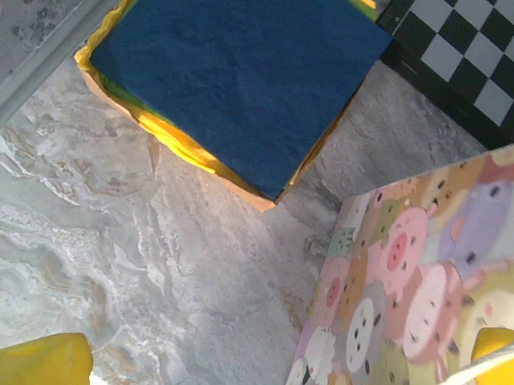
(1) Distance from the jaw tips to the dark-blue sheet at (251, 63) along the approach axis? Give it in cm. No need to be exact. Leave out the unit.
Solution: 30
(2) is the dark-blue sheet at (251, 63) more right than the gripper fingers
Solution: no
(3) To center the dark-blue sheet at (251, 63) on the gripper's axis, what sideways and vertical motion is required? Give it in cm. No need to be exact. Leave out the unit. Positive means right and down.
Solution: (-3, -4)
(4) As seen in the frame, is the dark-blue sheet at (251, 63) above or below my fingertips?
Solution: above
